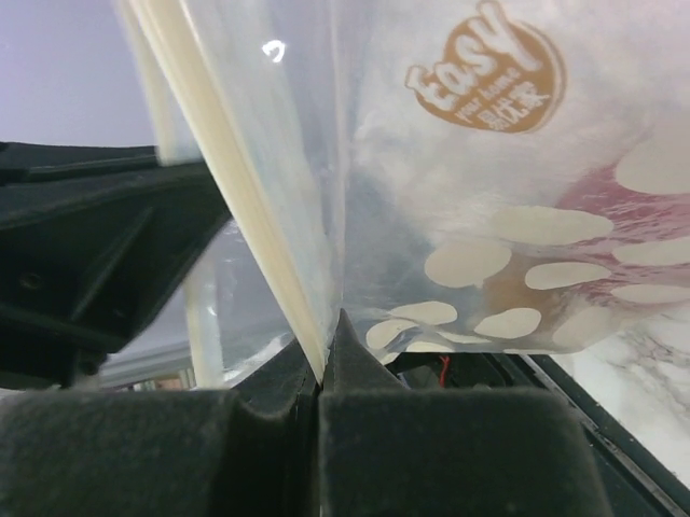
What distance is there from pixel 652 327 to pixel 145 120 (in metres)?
0.49

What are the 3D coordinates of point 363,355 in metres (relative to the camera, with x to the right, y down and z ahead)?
(0.004, 0.022, 0.098)

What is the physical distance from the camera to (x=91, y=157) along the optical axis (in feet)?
0.43

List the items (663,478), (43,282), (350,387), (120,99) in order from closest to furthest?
(350,387)
(43,282)
(663,478)
(120,99)

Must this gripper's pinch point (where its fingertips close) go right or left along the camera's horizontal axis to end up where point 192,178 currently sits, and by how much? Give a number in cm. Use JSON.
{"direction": "left", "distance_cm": 4.3}

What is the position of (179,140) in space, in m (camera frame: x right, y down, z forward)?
(-0.052, -0.037, 0.131)

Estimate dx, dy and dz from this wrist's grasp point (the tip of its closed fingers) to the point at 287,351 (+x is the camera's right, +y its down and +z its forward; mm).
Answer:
(-8, 2, -47)

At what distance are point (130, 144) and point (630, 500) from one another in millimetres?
552

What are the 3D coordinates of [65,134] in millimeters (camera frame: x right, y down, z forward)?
(-293, -132, 434)

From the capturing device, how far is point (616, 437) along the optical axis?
0.913 feet

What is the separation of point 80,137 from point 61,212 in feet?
1.29

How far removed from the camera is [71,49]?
396 mm

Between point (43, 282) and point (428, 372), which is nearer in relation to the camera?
point (43, 282)

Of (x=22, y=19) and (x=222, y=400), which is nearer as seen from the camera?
(x=222, y=400)

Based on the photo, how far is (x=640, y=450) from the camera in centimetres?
26.5

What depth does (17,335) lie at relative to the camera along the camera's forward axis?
0.453 feet

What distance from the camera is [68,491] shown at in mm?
30

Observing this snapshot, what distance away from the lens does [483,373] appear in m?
0.38

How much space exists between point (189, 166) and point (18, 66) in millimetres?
390

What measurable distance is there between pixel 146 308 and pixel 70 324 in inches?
0.94

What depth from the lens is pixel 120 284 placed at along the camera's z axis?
5.88 inches

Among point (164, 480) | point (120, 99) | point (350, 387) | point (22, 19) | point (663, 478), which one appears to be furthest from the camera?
point (120, 99)

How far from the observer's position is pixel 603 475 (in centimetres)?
29.1

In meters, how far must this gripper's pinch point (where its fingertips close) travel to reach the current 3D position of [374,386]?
0.07

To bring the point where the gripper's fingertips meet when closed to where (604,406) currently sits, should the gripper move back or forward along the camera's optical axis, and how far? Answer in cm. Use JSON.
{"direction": "forward", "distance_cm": 13.3}

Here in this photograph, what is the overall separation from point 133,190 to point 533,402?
12.9cm

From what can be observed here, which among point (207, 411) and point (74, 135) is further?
point (74, 135)
